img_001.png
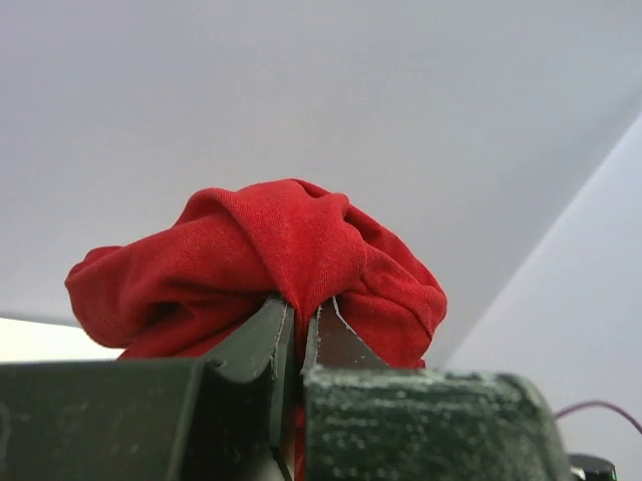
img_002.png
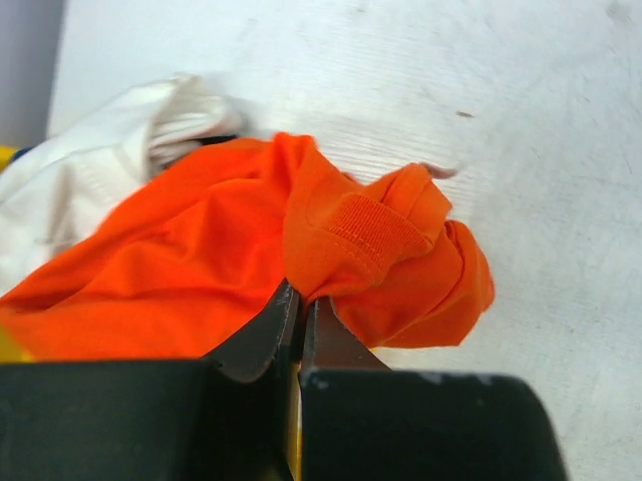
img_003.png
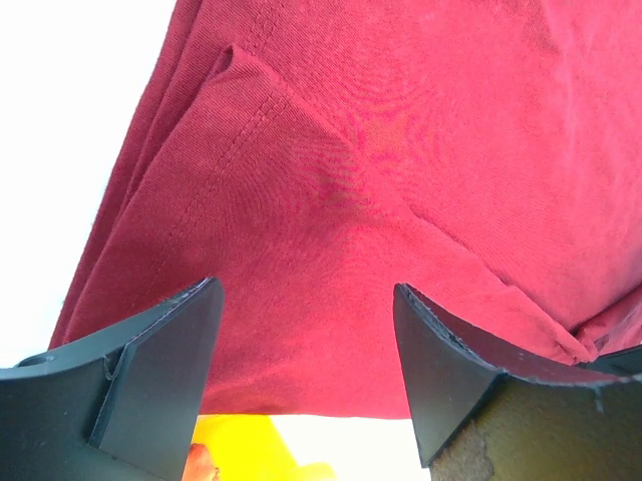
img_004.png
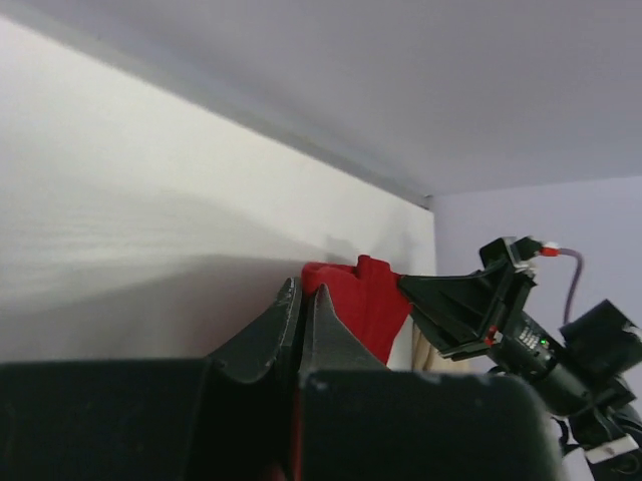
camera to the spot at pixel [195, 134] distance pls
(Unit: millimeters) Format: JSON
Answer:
{"answer_mm": 180}
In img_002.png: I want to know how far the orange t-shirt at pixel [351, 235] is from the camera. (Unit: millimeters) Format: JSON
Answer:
{"answer_mm": 122}
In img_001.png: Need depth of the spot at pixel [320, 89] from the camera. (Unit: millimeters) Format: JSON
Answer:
{"answer_mm": 661}
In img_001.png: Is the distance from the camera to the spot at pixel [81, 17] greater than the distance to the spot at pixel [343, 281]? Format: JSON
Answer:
{"answer": true}
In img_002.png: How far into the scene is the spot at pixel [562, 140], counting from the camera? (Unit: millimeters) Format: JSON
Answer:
{"answer_mm": 303}
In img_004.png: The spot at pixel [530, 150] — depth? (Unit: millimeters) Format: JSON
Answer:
{"answer_mm": 420}
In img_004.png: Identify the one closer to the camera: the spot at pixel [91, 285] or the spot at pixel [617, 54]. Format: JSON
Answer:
{"answer": "spot at pixel [91, 285]"}
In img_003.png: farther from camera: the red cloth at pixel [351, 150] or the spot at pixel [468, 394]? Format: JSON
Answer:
{"answer": "red cloth at pixel [351, 150]"}
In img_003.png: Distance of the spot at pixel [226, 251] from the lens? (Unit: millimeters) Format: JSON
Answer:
{"answer_mm": 157}
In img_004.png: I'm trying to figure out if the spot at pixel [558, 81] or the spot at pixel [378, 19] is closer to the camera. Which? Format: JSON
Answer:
{"answer": "spot at pixel [378, 19]"}
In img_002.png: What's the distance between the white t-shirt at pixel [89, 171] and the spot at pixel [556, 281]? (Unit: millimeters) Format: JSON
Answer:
{"answer_mm": 354}
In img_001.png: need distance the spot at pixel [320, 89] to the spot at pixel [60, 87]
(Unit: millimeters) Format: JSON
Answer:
{"answer_mm": 390}
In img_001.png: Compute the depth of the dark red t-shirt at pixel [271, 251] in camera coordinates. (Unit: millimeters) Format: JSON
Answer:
{"answer_mm": 121}
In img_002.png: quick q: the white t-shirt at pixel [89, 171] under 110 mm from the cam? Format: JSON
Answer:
{"answer": false}
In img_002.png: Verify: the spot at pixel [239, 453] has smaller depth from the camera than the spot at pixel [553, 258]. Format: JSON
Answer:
{"answer": true}
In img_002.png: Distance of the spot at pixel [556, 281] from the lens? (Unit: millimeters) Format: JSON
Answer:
{"answer_mm": 310}
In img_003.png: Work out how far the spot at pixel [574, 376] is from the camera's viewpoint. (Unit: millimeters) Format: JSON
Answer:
{"answer_mm": 64}
